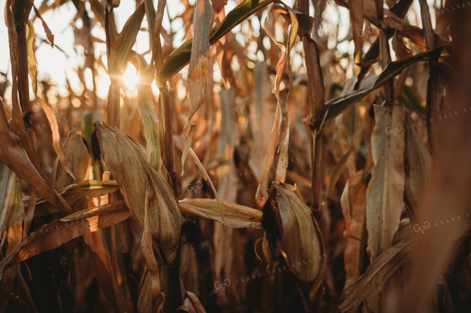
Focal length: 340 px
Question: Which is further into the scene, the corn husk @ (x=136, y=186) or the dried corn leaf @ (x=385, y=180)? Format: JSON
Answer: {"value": "dried corn leaf"}

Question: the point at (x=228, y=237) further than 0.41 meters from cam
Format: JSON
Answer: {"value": true}

